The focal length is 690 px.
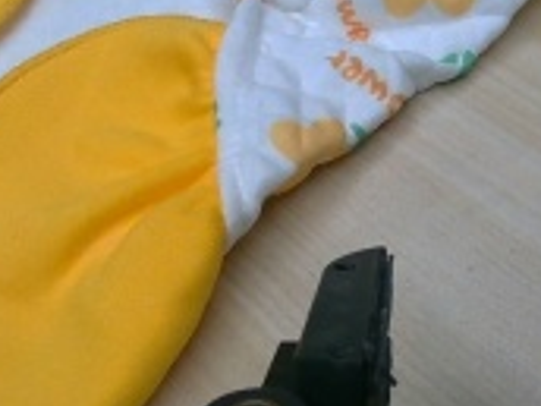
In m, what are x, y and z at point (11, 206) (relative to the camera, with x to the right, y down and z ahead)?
(-0.057, 0.001, 0.172)

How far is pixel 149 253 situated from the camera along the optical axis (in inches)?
5.92

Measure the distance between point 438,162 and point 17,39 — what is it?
12.5 cm

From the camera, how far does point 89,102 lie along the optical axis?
0.185m

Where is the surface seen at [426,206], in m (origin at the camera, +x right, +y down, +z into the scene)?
(0.036, 0.001, 0.154)

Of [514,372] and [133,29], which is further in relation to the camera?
[133,29]

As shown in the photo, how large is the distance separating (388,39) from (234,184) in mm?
61

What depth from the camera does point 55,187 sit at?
17.2cm

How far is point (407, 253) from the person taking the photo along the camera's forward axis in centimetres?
14.8

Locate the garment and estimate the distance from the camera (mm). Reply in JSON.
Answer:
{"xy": [67, 199], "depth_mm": 168}

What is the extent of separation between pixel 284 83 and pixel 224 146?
2.3 centimetres

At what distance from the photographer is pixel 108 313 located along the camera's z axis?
147 millimetres

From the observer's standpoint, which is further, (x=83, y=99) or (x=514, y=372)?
(x=83, y=99)

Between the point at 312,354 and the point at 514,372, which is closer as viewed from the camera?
the point at 312,354

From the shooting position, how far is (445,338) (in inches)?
5.29

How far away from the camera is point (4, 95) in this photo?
19.1cm

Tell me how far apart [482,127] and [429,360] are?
0.062m

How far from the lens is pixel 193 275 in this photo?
145mm
